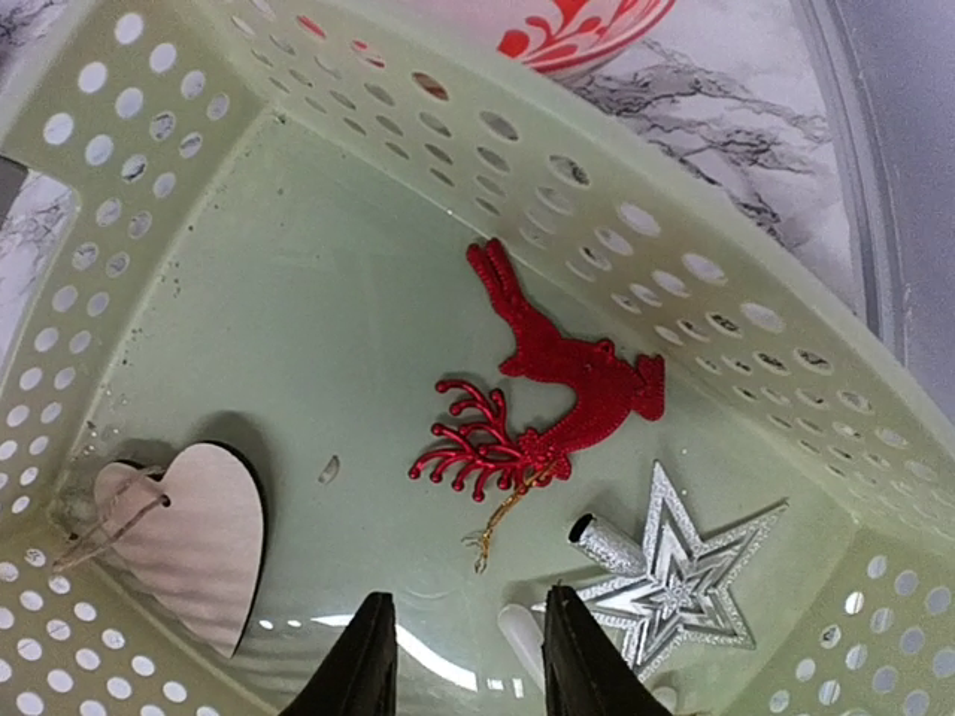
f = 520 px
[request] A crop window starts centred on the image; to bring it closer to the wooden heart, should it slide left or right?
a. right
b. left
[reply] b. left
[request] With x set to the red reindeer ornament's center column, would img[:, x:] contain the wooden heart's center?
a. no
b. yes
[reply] a. no
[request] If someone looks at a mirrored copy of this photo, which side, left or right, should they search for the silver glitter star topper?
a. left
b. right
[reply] a. left
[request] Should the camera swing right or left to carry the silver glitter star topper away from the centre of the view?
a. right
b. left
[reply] b. left
